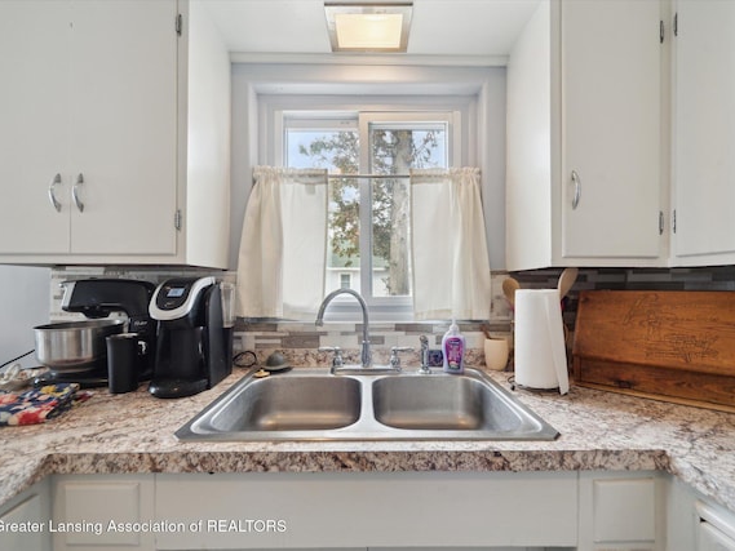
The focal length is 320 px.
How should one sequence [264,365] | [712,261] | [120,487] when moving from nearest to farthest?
1. [120,487]
2. [712,261]
3. [264,365]

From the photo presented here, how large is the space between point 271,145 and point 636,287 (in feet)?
5.58

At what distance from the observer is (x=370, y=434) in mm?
752

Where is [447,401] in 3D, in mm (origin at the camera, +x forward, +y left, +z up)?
(1202, -298, -471)

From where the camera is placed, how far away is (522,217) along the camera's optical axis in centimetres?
123

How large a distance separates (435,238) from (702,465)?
39.9 inches

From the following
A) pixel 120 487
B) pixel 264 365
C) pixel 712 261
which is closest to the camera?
pixel 120 487

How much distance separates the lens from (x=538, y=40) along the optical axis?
1096 mm

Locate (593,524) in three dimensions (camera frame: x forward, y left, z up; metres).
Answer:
(0.71, -0.50, -0.55)

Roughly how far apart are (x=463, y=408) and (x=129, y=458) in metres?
1.00

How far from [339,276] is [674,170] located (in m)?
1.24

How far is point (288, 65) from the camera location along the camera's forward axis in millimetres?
1394

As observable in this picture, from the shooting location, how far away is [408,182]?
4.90ft

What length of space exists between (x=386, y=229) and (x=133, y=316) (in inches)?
42.0

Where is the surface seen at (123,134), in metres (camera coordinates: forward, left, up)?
(1.03, 0.78, 0.45)

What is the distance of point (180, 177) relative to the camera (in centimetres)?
104

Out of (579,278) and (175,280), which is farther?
(579,278)

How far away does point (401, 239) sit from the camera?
59.7 inches

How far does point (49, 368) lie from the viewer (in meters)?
1.08

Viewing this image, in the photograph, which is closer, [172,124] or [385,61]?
[172,124]

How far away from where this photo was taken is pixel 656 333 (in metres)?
1.00

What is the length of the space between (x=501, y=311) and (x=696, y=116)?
0.86 metres
